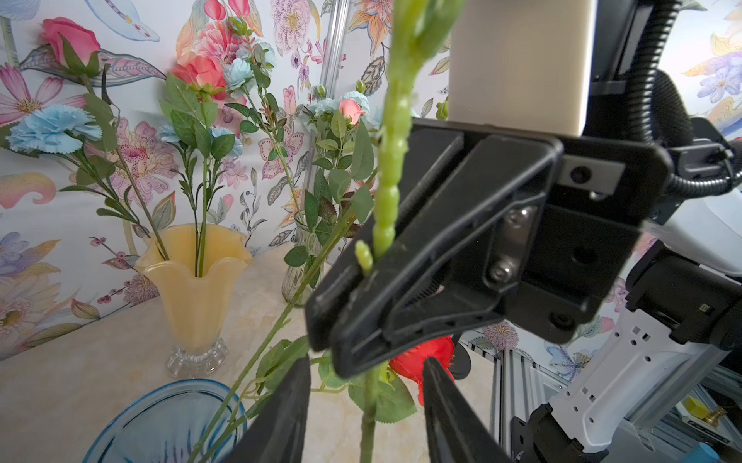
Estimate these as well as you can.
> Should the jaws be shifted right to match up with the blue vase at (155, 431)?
No
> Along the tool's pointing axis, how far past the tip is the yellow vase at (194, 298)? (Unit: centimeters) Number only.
21.5
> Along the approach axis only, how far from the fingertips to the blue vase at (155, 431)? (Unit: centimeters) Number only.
5.6
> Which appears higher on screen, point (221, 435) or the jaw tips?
The jaw tips
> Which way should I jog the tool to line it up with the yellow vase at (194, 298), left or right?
left
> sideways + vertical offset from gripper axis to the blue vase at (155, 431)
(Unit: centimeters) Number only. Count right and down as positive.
[-17.3, 14.9]
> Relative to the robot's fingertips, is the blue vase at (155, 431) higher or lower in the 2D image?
Lower
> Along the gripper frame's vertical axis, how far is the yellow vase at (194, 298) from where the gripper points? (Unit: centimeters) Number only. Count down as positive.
15.7
